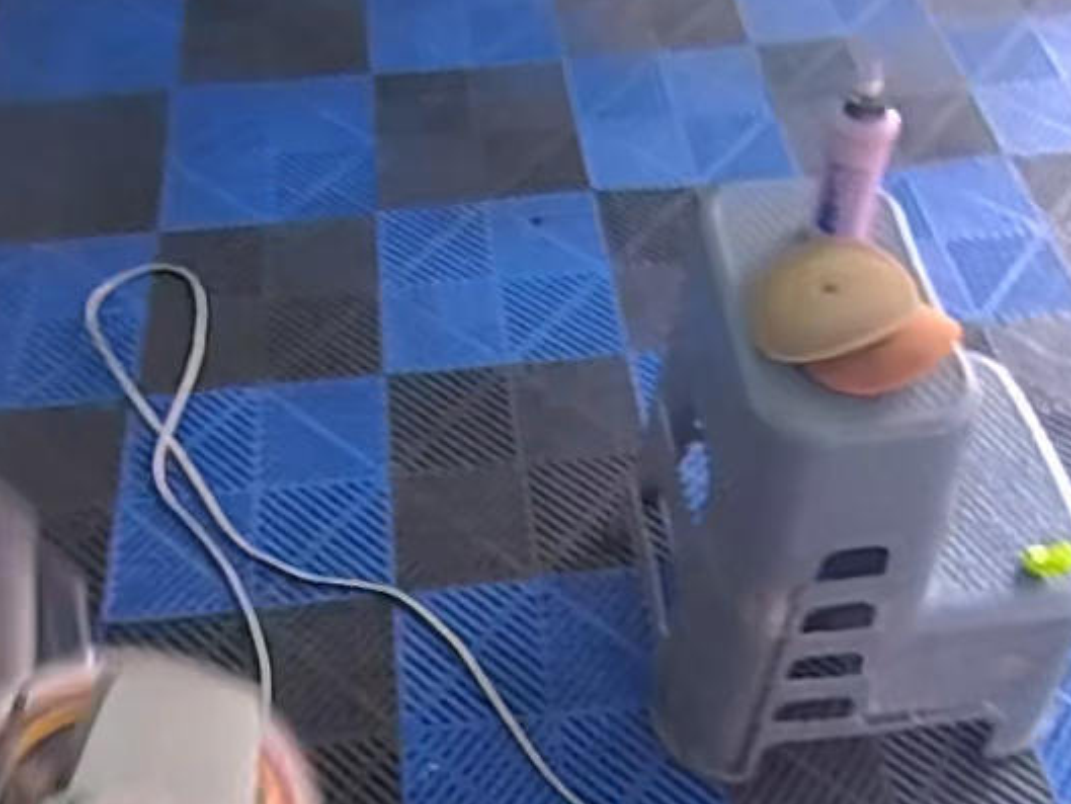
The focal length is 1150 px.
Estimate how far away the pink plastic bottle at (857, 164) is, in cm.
105.7
